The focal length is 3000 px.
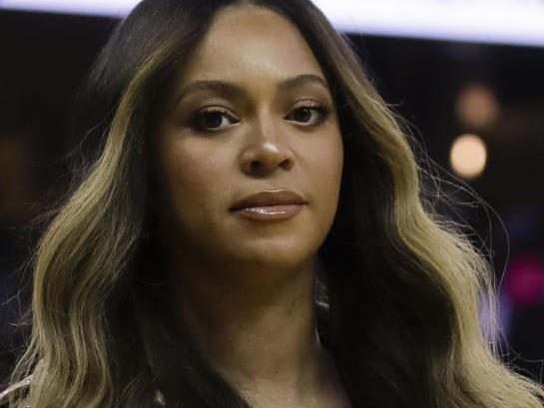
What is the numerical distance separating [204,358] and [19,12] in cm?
680

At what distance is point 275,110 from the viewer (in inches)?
174

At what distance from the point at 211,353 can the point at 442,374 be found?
16.3 inches

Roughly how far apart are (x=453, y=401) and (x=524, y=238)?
11.6 metres

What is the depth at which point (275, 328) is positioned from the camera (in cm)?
455

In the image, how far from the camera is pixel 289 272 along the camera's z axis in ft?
14.7

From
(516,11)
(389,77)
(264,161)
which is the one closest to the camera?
(264,161)

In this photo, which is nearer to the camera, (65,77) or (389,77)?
(389,77)

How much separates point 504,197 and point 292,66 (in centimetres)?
1336

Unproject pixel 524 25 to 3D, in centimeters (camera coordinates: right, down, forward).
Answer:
(86, -61, 1018)

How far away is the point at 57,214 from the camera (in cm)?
448

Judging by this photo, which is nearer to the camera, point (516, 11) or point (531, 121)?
point (516, 11)

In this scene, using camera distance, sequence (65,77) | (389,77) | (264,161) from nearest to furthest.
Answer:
(264,161) → (389,77) → (65,77)

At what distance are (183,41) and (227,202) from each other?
0.94 feet

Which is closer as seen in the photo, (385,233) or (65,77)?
(385,233)

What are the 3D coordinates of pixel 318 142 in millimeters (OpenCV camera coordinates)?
(70, -92, 4443)

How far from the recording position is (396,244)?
4.77 metres

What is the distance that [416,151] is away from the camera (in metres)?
5.94

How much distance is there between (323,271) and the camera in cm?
499

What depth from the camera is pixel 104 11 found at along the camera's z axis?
31.9 ft

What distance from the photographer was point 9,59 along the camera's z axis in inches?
619

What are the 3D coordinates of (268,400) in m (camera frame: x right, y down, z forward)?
(-0.01, 0.30, 4.50)

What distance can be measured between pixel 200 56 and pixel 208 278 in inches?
13.1
